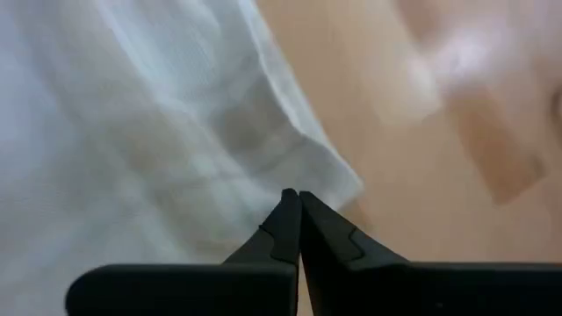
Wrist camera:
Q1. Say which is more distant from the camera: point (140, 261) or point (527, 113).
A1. point (527, 113)

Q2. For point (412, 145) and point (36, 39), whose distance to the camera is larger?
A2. point (412, 145)

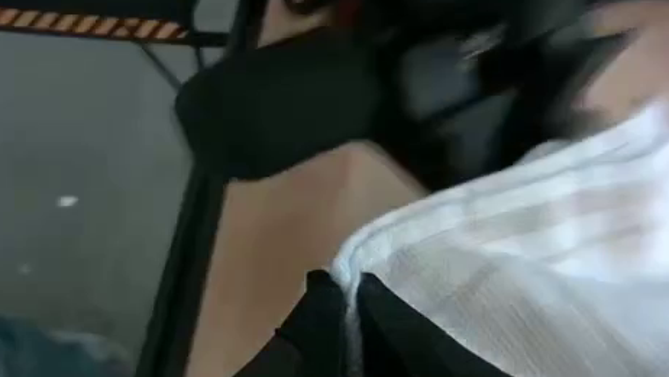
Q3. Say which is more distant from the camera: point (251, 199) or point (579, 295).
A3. point (251, 199)

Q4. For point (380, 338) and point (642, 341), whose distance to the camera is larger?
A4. point (642, 341)

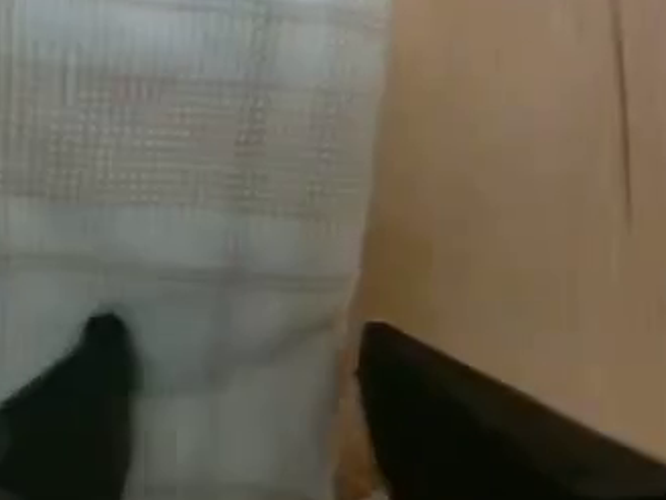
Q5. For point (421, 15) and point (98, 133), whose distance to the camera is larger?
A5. point (421, 15)

